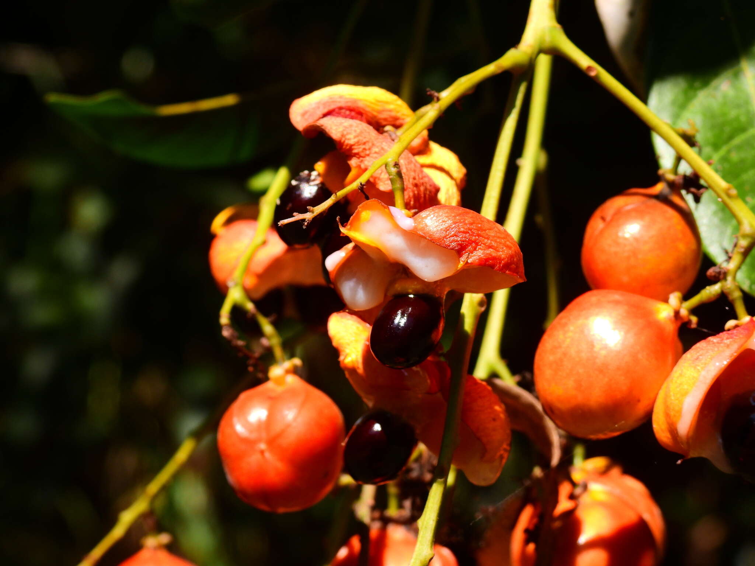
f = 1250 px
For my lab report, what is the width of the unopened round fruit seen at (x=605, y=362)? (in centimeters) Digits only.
1.6
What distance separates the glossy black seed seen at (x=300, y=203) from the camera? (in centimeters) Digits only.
13.6
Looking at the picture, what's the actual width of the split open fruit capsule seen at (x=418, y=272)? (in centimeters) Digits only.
1.7
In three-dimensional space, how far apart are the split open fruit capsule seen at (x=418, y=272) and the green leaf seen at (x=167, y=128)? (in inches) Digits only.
3.1
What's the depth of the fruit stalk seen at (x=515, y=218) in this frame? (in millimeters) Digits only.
142
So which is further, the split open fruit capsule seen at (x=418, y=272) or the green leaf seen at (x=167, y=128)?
green leaf
